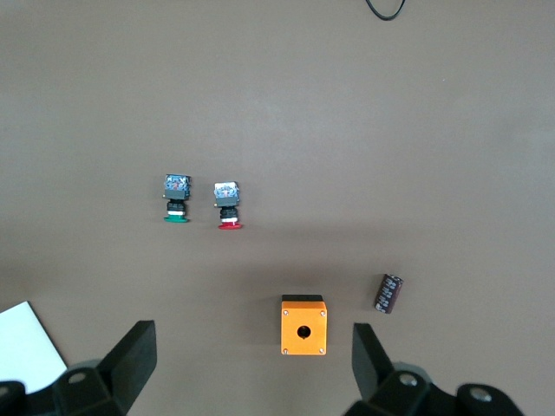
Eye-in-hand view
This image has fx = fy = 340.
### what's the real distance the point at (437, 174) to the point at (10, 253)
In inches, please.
Roughly 29.7 inches in a straight line.

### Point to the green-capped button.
(175, 200)

